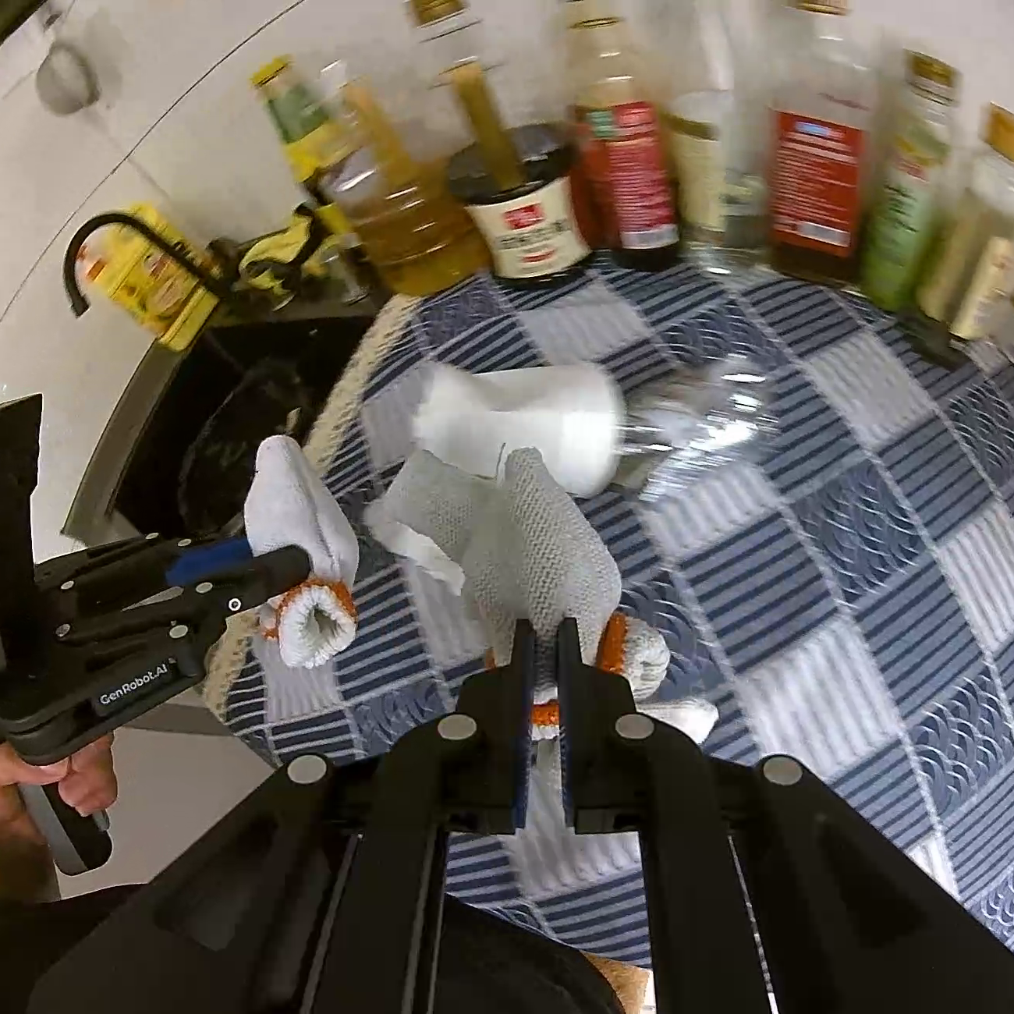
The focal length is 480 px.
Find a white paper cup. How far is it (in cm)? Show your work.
Location: (524, 424)
Endpoints: (421, 395), (623, 438)
Size in the image = sqrt((623 - 421)^2 + (438 - 395)^2) = 207 px
True size: about 9.9 cm
Depth = focal length * true size / size in the image = 480 * 9.9 / 207 = 23.0 cm
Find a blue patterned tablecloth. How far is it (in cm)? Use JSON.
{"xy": [896, 547], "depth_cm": 22.0}
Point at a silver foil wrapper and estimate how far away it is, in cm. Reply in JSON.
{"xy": [711, 422], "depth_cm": 22.0}
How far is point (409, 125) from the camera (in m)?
0.251
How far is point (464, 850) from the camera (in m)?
0.224
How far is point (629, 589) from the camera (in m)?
0.257
